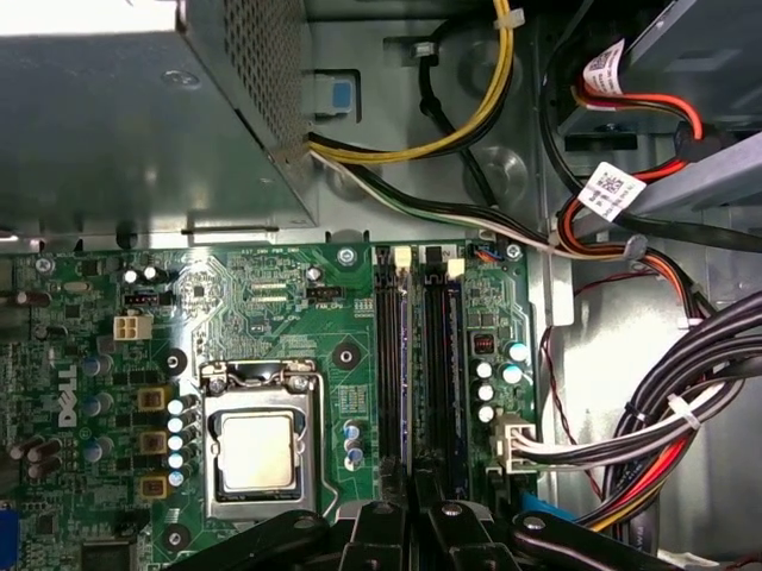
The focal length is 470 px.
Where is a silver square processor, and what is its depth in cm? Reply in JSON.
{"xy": [255, 458], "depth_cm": 19.6}
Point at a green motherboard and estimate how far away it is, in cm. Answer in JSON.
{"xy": [398, 344], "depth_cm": 19.4}
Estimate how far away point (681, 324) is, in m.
0.17
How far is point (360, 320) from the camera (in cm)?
20.5
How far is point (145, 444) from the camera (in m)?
0.20
